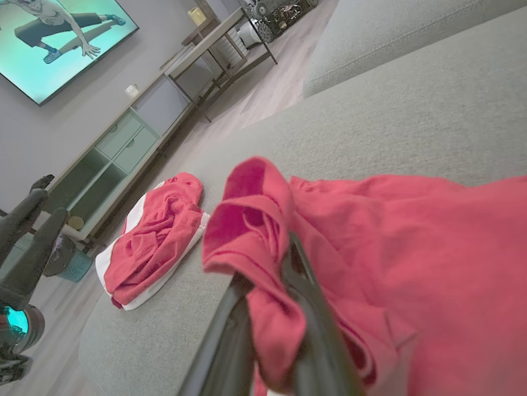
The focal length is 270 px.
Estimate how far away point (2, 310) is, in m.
0.173
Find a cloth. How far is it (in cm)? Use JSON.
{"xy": [138, 263], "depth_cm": 31.6}
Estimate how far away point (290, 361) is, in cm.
6.4
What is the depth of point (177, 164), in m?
2.085
